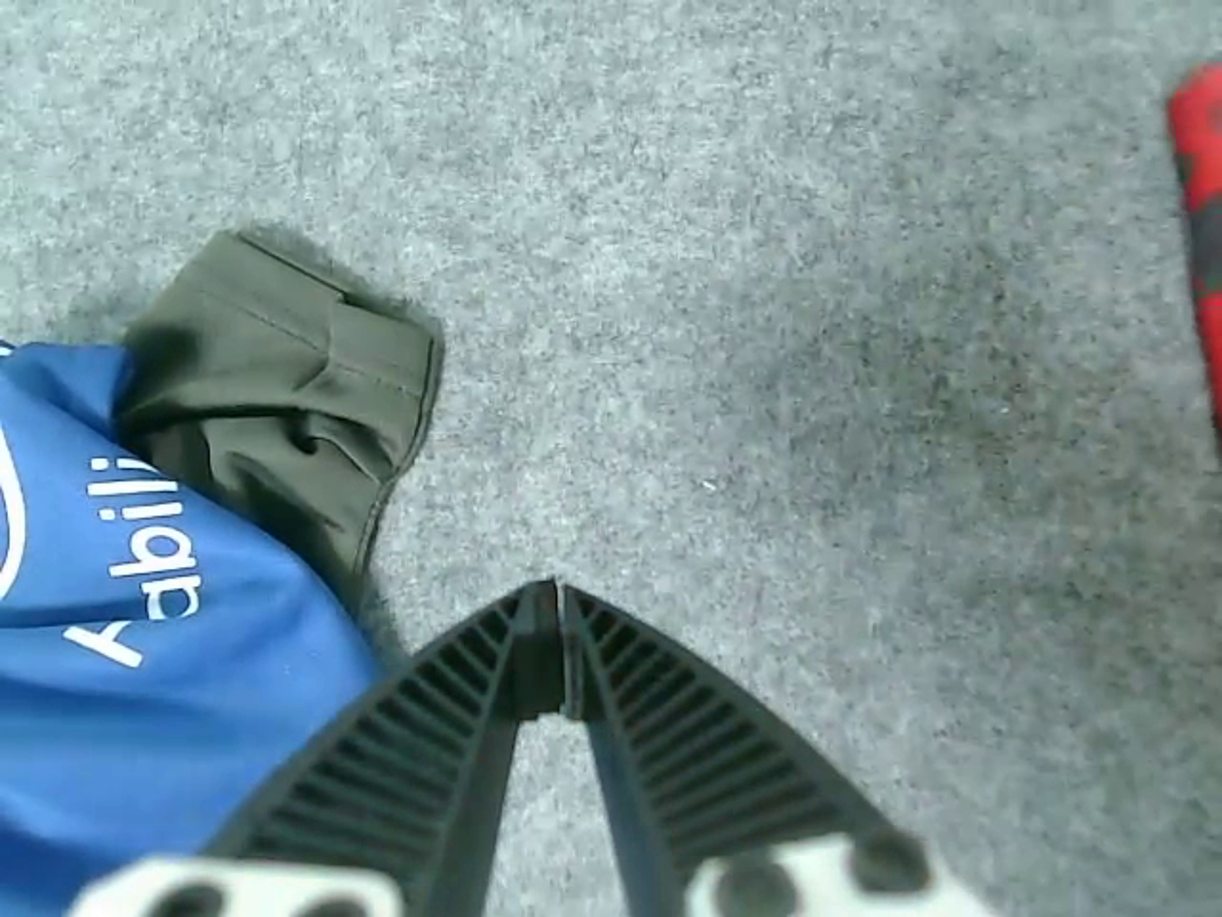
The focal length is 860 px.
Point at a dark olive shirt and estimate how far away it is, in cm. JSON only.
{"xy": [287, 411], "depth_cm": 22.2}
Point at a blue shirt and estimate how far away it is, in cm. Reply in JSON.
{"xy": [132, 705], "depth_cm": 19.9}
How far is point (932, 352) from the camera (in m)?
0.216
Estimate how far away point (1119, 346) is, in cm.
20.9
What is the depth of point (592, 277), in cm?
23.0
